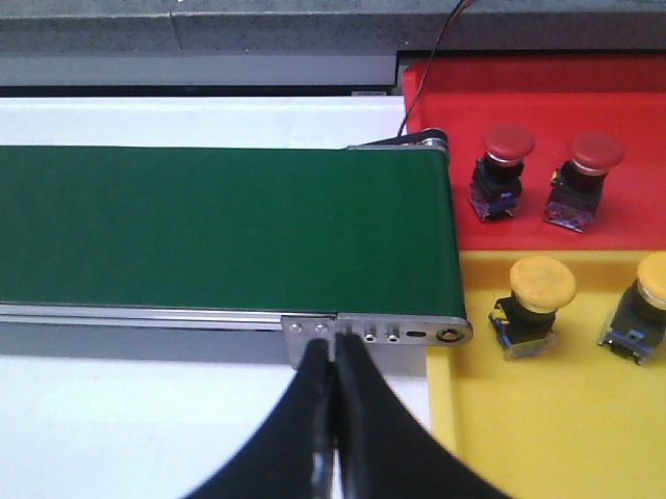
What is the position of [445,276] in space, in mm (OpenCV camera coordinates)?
(72, 24, 319)

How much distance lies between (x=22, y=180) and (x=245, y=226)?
0.601 feet

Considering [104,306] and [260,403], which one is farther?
[260,403]

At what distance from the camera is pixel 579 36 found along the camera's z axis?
48.8cm

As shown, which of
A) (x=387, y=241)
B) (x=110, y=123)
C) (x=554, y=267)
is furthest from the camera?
(x=110, y=123)

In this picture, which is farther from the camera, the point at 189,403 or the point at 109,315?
the point at 189,403

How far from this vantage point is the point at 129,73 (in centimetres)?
57.0

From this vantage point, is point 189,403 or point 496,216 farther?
point 496,216

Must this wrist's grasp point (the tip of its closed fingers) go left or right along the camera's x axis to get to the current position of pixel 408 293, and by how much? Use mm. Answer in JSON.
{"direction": "right", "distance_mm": 45}

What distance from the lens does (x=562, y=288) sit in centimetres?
30.1

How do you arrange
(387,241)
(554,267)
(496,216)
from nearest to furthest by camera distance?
(554,267)
(387,241)
(496,216)

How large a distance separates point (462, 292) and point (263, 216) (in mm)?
143

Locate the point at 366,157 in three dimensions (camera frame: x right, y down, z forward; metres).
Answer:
(0.028, -0.061, 0.392)

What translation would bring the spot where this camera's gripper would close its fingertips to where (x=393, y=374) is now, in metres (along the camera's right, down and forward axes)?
(0.042, 0.063, 0.240)

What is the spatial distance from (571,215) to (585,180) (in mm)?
36

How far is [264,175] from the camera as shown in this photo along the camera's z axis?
1.263 feet

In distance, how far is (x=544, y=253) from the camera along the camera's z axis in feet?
1.24

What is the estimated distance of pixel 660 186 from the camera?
44.8 cm

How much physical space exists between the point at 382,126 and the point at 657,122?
10.51 inches

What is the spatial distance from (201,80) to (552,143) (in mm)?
374

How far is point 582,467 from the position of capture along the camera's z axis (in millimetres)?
306

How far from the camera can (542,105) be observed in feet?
1.74

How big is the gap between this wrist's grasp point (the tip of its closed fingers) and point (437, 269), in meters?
0.22

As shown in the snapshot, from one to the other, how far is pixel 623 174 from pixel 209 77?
0.43 meters

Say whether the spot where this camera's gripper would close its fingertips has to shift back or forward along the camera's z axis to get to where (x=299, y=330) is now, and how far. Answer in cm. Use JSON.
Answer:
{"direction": "forward", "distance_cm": 19.8}

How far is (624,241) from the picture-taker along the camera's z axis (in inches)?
16.17

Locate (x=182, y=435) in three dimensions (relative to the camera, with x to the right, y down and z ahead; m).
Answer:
(-0.096, 0.129, 0.336)
